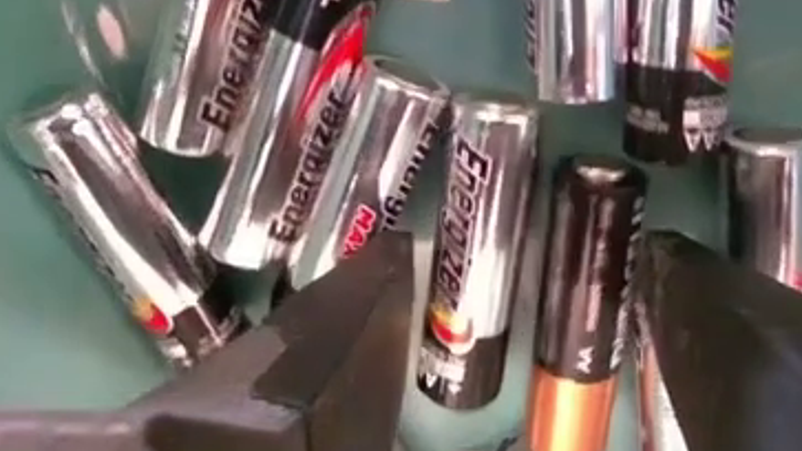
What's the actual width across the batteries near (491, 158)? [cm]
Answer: 1.1 cm.
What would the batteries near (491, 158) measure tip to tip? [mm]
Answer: 48 mm.
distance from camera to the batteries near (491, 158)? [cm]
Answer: 9.9 cm.
